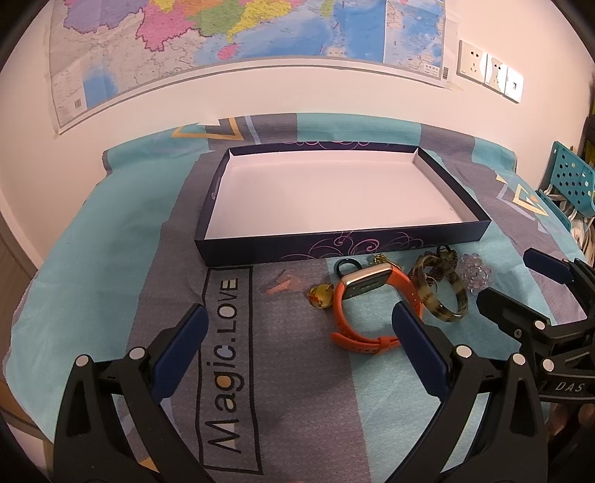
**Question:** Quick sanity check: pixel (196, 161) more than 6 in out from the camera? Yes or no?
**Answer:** Yes.

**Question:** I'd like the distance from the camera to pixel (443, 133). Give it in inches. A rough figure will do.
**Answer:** 15 in, roughly.

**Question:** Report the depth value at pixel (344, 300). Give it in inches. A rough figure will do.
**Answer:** Roughly 7 in.

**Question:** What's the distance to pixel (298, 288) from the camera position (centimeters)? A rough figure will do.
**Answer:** The depth is 17 cm.

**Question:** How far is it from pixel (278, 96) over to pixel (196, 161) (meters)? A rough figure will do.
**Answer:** It comes to 0.18 m.

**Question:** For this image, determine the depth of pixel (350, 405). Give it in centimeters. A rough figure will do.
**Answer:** Maybe 11 cm.

